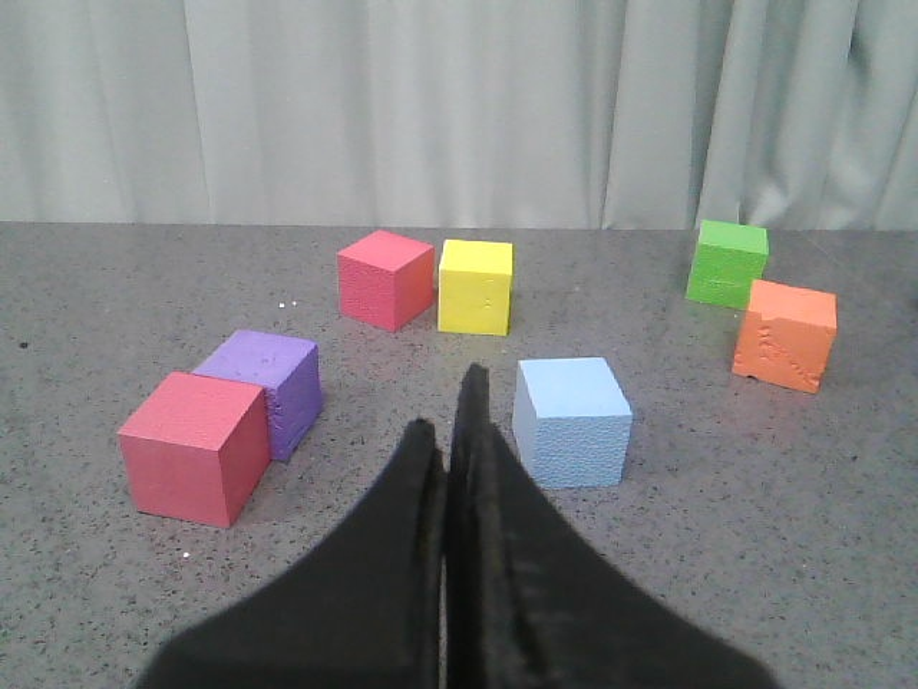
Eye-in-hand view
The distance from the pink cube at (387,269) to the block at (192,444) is 24 cm.
